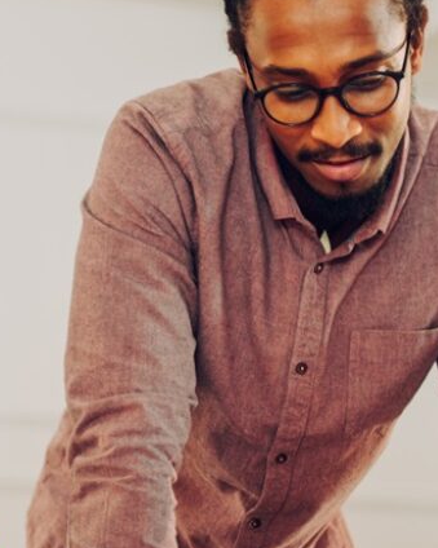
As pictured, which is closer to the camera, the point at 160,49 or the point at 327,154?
the point at 327,154

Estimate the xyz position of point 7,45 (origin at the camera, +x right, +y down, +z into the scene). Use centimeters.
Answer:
(-63, -68, 437)

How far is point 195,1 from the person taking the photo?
4544 millimetres

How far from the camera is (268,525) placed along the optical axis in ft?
5.34

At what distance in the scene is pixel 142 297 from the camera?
146 centimetres

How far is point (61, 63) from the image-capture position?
4.42 meters

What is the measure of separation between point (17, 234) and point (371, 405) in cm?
282

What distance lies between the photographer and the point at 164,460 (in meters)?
1.39

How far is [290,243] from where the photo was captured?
62.1 inches

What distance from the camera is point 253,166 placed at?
1600 millimetres

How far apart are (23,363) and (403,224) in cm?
279

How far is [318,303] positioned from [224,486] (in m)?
0.24

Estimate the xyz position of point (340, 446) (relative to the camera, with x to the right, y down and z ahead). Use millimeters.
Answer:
(134, 191, 1623)

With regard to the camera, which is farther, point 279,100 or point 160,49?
point 160,49

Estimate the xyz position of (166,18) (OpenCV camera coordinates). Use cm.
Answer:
(-17, -79, 456)

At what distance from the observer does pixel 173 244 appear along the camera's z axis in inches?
59.8

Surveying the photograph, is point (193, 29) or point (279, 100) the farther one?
point (193, 29)

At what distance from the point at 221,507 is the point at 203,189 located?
1.18 ft

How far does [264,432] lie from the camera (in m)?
1.59

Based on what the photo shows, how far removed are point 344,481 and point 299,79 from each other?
0.47 metres

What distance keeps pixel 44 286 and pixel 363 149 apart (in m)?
2.89
